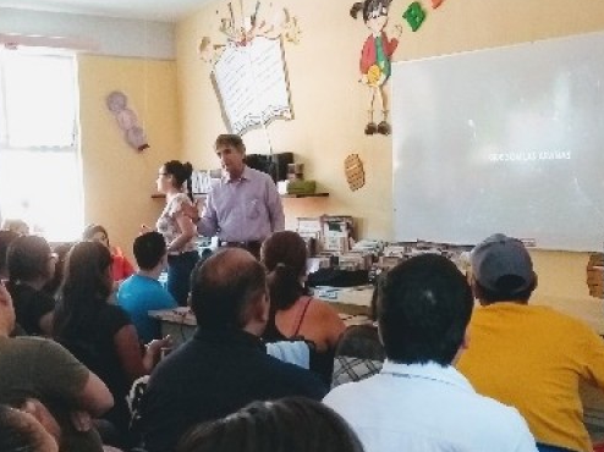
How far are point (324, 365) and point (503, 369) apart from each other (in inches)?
31.2

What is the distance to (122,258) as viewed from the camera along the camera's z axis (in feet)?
21.6

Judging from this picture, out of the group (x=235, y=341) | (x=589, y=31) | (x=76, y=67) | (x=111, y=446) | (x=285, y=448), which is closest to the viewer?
(x=285, y=448)

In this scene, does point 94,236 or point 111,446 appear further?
point 94,236

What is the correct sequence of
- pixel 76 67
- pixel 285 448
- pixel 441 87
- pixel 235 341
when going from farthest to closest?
pixel 76 67 > pixel 441 87 > pixel 235 341 > pixel 285 448

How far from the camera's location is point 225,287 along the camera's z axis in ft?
7.15

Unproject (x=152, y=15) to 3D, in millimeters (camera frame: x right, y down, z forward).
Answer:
(-1237, -1740, 7539)

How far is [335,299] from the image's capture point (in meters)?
4.94

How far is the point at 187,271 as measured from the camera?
5793 mm

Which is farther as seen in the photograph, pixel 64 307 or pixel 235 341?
pixel 64 307

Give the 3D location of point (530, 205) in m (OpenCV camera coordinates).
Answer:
(1.18, -0.10, 4.71)

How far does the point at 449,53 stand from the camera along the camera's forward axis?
16.8ft

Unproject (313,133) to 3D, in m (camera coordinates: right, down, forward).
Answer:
(0.08, -0.63, 6.21)

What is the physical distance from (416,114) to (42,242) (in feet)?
8.60

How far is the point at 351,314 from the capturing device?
4784mm

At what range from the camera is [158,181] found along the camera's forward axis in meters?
7.52

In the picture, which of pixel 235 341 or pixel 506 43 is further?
pixel 506 43

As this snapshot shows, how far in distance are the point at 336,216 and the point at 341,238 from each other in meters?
0.17

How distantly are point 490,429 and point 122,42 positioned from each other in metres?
6.59

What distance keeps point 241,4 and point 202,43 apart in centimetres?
67

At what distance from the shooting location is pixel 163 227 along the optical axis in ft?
20.3

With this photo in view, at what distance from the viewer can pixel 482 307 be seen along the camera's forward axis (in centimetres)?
228

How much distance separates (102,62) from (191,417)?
5845mm
